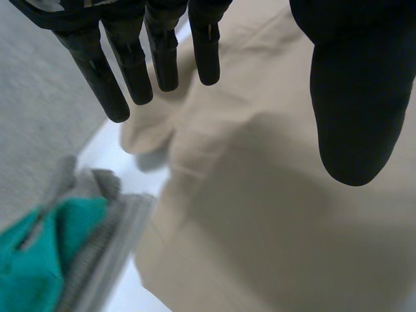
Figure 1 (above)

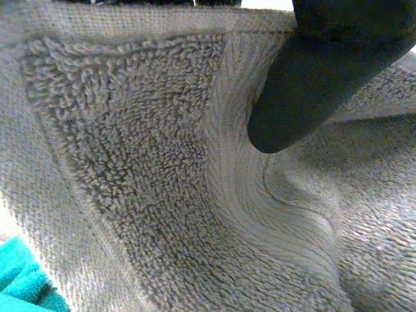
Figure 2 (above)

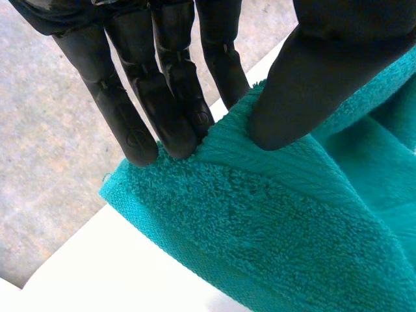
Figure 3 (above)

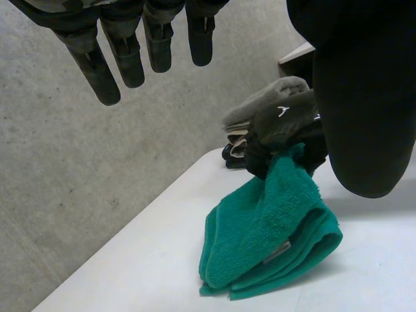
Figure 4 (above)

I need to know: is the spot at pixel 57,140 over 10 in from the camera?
Yes

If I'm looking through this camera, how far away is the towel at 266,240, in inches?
About 11.4 in

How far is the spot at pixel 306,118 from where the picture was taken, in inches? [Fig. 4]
About 11.8 in

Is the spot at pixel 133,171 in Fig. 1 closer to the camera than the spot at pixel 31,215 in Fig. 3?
Yes

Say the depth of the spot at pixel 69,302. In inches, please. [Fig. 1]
About 9.9 in

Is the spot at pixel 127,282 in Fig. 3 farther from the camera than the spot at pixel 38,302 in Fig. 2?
Yes

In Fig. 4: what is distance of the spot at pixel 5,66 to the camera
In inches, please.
About 22.6 in

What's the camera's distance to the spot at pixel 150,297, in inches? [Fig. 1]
About 8.6 in

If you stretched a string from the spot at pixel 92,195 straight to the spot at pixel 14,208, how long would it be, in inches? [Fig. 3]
About 6.4 in

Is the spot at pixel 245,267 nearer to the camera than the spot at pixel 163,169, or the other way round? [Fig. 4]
The spot at pixel 245,267

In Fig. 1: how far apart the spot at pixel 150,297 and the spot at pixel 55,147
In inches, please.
About 20.3 in

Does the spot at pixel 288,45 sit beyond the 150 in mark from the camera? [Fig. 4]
No

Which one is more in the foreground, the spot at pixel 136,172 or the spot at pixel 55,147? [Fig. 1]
The spot at pixel 136,172

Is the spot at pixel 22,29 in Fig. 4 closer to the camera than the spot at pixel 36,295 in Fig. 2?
No

